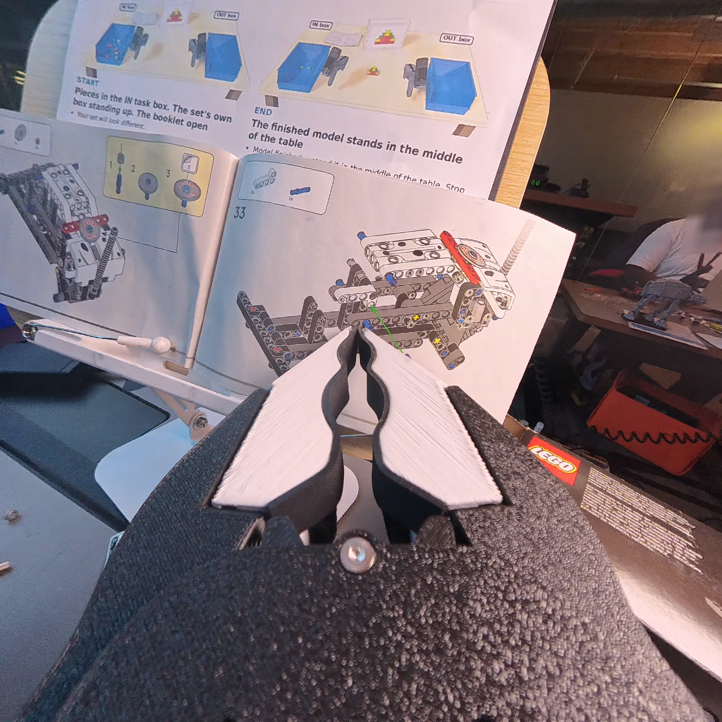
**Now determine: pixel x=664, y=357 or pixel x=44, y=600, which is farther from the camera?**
Pixel x=664, y=357

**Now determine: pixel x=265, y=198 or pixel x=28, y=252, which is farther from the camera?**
Pixel x=28, y=252

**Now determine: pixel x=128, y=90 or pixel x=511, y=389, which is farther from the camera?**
Pixel x=128, y=90

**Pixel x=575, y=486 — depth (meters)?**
About 0.180 meters

